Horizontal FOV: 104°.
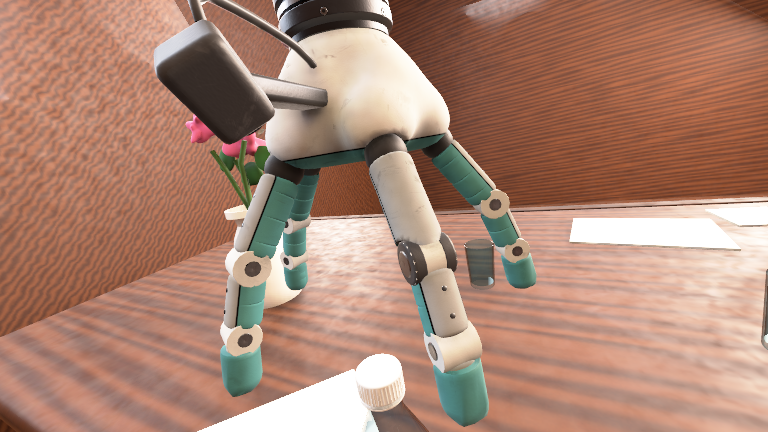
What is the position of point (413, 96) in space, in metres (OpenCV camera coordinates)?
(0.013, -0.054, 0.138)

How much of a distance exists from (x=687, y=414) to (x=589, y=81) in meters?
4.046

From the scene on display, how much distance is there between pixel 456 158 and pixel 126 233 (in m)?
2.398

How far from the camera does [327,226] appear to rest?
1.474 meters

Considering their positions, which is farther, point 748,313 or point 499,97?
point 499,97

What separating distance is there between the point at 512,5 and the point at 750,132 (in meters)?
2.729

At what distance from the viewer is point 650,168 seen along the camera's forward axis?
341.8 cm

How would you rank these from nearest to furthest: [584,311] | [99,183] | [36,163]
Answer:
[584,311]
[36,163]
[99,183]

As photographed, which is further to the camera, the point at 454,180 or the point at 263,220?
the point at 454,180

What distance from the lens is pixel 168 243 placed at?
211.7 cm

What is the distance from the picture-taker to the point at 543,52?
352.6 cm

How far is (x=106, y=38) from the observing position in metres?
1.850

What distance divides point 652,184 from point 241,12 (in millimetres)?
4575

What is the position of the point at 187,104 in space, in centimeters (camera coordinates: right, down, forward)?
(-4.9, -2.8, 7.6)

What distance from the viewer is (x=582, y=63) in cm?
340.5

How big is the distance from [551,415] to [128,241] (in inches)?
93.61

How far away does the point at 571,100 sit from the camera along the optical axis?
354.5 cm

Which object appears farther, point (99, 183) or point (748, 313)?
point (99, 183)

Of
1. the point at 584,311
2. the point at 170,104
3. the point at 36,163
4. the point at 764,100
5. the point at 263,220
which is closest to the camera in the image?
the point at 263,220

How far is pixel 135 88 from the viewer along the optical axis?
1.975 m

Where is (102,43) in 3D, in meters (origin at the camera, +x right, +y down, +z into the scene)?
(-1.697, -1.040, 1.831)

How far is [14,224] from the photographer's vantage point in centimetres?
149.7

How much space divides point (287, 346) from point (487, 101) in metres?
4.046
